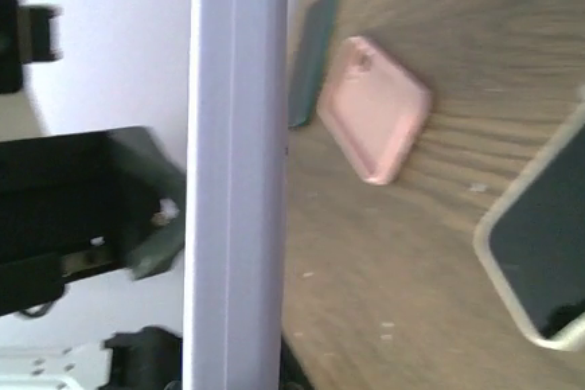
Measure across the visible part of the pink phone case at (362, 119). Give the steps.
True span ≈ 8.2 cm
Endpoints: (344, 154), (394, 62)
Span in pixels = √((394 − 344)² + (154 − 62)²) = 105 px
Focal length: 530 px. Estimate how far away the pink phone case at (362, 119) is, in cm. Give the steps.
Distance from the camera = focal length × true span ÷ span in pixels = 530 × 8.2 ÷ 105 = 41.4 cm
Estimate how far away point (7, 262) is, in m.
0.209
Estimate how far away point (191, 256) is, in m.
0.067
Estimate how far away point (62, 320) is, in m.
0.821
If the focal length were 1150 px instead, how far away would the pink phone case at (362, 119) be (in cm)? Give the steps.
Distance from the camera = focal length × true span ÷ span in pixels = 1150 × 8.2 ÷ 105 = 89.8 cm
